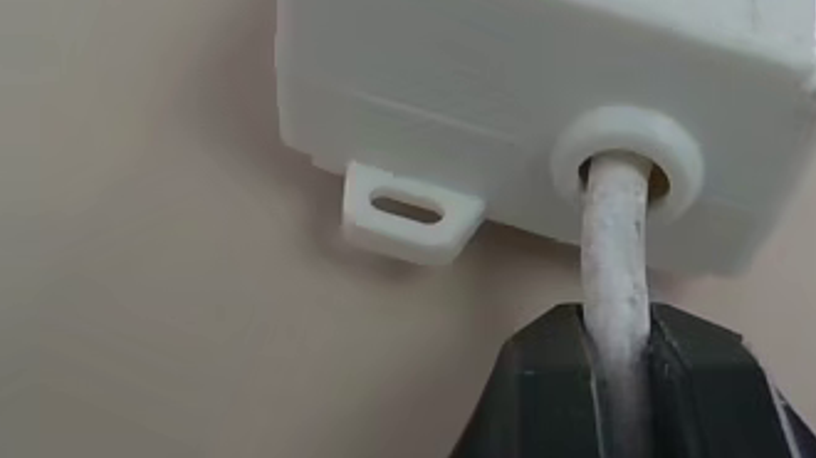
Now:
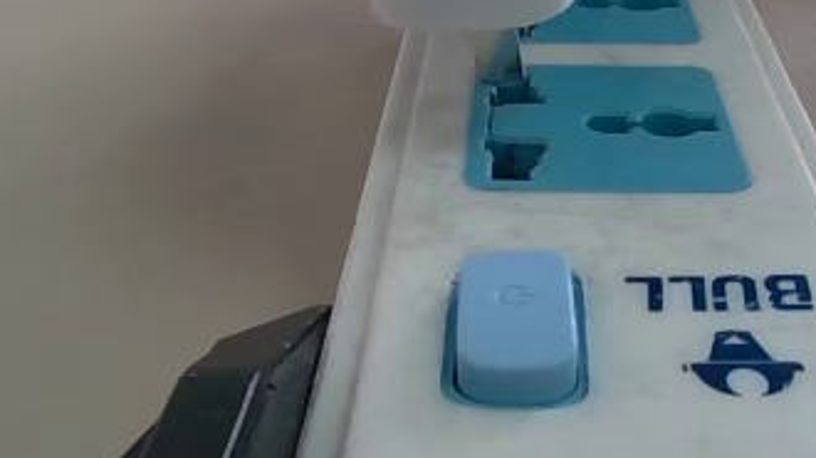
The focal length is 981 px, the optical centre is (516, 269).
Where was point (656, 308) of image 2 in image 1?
moved
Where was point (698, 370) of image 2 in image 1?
moved
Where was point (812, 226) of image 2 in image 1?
moved
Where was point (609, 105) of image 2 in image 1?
moved
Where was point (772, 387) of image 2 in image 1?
moved
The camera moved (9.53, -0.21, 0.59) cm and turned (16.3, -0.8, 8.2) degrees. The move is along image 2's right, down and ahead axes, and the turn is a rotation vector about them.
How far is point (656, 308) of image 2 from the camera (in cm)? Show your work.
Same point in image 1: it moved, so can't triangulate
Depth: about 9.5 cm
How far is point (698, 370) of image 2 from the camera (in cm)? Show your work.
Same point in image 1: it moved, so can't triangulate
Depth: about 8.8 cm
